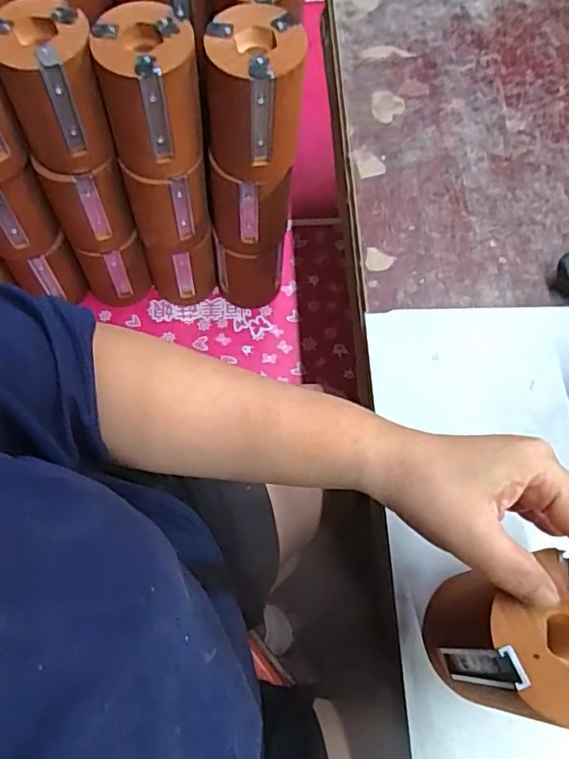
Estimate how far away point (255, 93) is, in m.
0.439
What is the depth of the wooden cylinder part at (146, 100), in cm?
47.9
